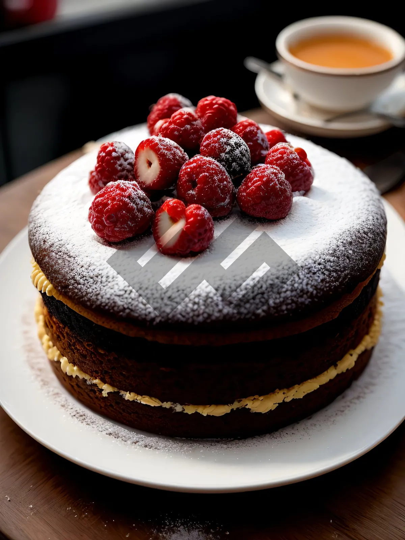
Q1. Looking at the layered chocolate cake near (210, 298), how wide is it? In cm, please.
A1. 15.6

Q2. 5.8 cm of clearance, enough for the raspberry near (120, 211)? (yes/no)
A2. yes

Q3. From this vantage point, how far off is the raspberry near (120, 211)? In cm, please.
A3. 40.0

Q4. Quick one: the metal spoon near (260, 66) or the layered chocolate cake near (210, 298), which is farther out from the camera?
A4. metal spoon

